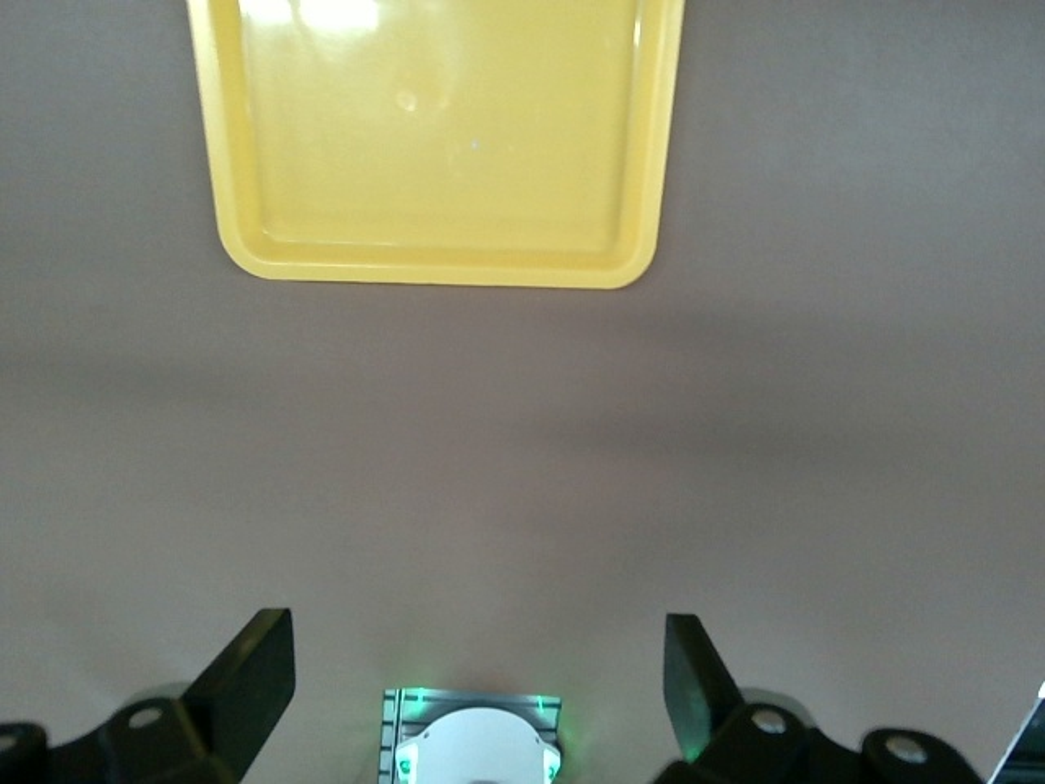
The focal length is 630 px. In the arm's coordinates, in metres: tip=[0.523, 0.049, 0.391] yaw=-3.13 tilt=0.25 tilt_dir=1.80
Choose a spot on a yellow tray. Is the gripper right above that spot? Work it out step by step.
Yellow tray: at (443, 133)
Spot straight below the gripper: (483, 302)
Error right in the picture ≈ -0.025 m
Error up in the picture ≈ 0.132 m
Picture right, in the arm's axes = (cos(yaw), sin(yaw)) = (cos(-3.13), sin(-3.13)) = (-1.000, -0.012)
Picture up, in the arm's axes = (-sin(yaw), cos(yaw)) = (0.012, -1.000)
Move = error right · picture right + error up · picture up = -0.025 · (-1.000, -0.012) + 0.132 · (0.012, -1.000) = (0.027, -0.132) m
Target = tip + move = (0.523, 0.049) + (0.027, -0.132) = (0.550, -0.083) m
Length of the move = √(0.027² + (-0.132)²) = 0.135 m
Lined up (within 0.02 m)? 0.135 ≥ 0.02, so no
